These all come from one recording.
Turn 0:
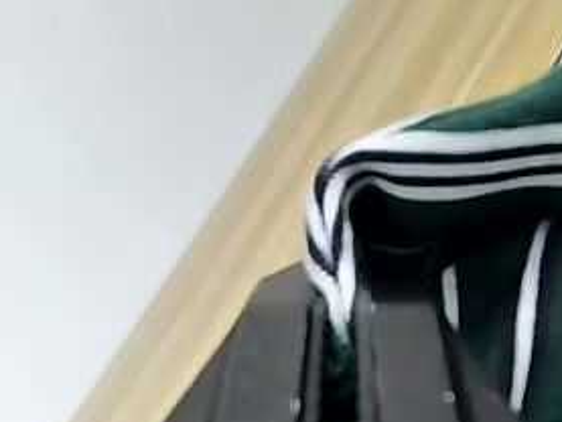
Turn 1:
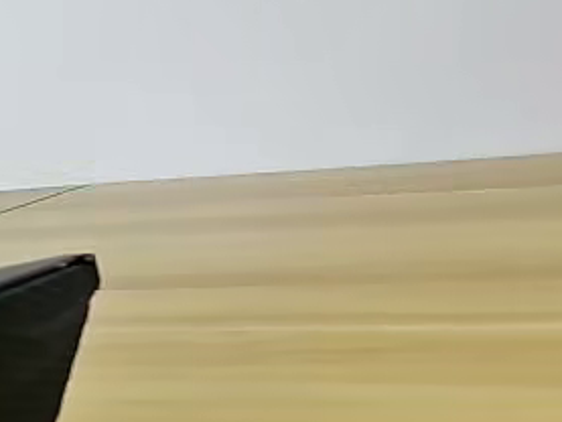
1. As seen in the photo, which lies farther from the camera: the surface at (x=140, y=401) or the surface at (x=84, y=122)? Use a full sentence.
Between the surface at (x=84, y=122) and the surface at (x=140, y=401), the one that lies farther from the camera is the surface at (x=84, y=122).
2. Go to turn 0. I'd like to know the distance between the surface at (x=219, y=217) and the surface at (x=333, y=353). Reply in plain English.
Straight-line distance, the surface at (x=219, y=217) to the surface at (x=333, y=353): 570 millimetres.
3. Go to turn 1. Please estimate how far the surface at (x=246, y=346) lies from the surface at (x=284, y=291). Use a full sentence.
As the crow flies, the surface at (x=246, y=346) to the surface at (x=284, y=291) is 66 millimetres.
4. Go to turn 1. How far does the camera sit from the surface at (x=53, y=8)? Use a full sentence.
The scene depth at the surface at (x=53, y=8) is 668 millimetres.
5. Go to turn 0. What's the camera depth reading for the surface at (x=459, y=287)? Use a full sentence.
The surface at (x=459, y=287) has a depth from the camera of 94 millimetres.
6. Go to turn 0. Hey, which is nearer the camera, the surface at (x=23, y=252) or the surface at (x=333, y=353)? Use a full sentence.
Comparing how far the surface at (x=23, y=252) and the surface at (x=333, y=353) are from the camera, the nearer is the surface at (x=333, y=353).
